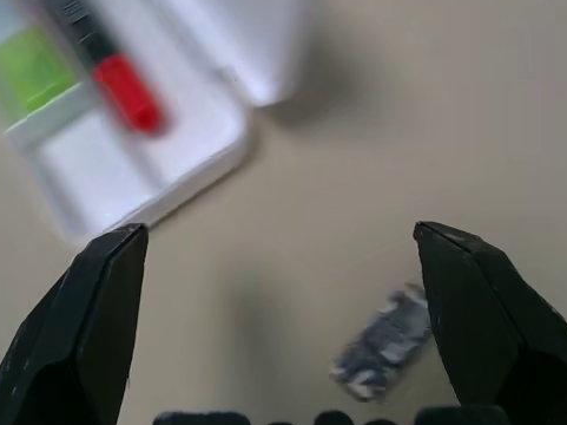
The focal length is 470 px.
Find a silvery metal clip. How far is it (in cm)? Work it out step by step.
Pixel: (386, 344)
Edge pixels: (367, 325), (411, 360)
Span in the image = √((411 − 367)² + (360 − 325)²) = 56 px
Physical span ≈ 1.8 cm
Depth = focal length × physical span ÷ span in the image = 470 × 1.8 ÷ 56 = 15.1 cm
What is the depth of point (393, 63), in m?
0.195
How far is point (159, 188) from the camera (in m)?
0.183
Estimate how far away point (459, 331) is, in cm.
9.7
